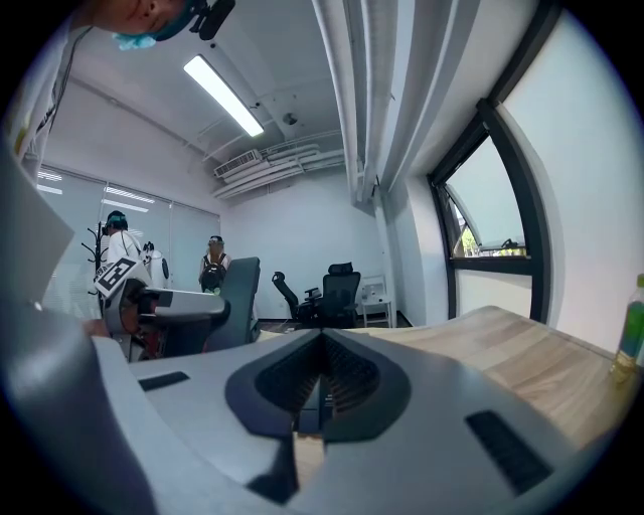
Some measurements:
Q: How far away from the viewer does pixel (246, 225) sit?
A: about 284.6 centimetres
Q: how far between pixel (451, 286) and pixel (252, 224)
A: about 318.2 centimetres
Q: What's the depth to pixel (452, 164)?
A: about 83.4 centimetres
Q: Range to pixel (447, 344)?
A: about 35.9 centimetres
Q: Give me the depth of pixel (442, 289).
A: about 116.5 centimetres
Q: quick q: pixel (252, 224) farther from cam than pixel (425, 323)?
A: yes
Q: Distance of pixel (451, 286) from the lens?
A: about 112.6 centimetres
